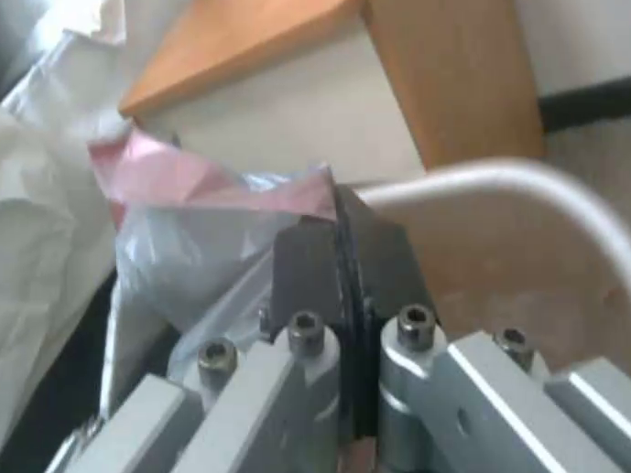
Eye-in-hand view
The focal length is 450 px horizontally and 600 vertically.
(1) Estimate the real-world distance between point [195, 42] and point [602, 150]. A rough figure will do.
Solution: Approx. 61cm.
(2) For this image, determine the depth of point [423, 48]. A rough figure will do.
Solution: Approx. 42cm.
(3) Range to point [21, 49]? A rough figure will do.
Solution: Approx. 67cm.
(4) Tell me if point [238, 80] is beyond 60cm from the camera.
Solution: No.
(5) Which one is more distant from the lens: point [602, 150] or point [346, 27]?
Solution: Point [602, 150].
